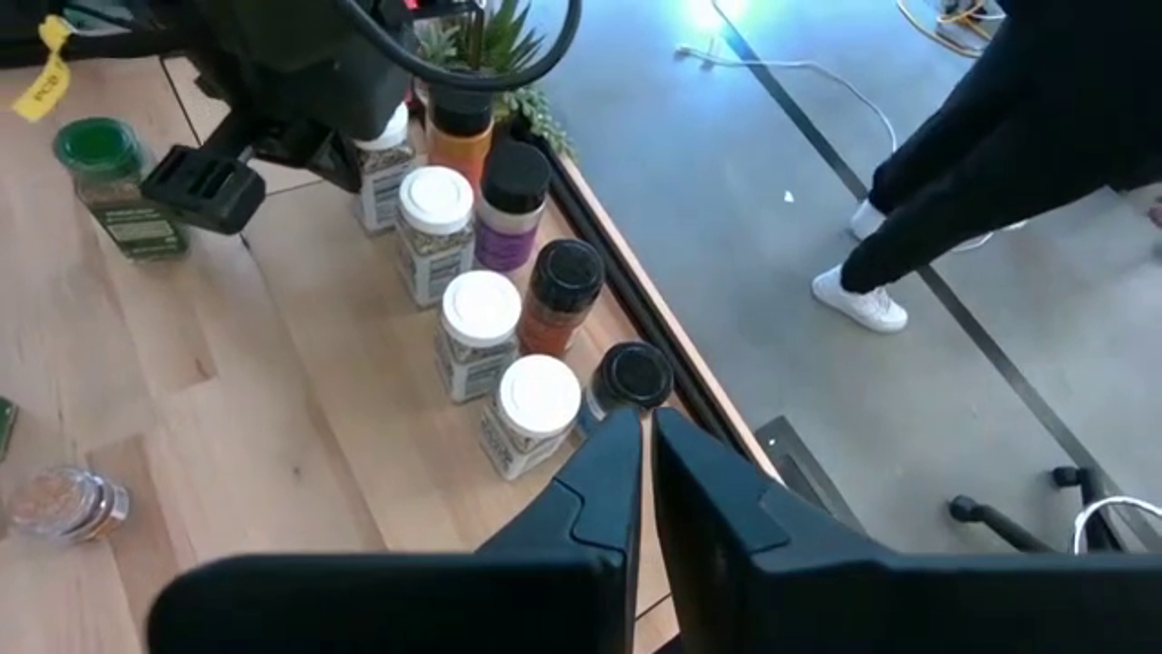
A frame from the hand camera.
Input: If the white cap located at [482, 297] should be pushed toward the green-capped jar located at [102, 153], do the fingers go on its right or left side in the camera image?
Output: Right.
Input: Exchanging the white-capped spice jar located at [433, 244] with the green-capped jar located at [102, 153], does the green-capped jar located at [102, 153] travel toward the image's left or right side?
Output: Right.
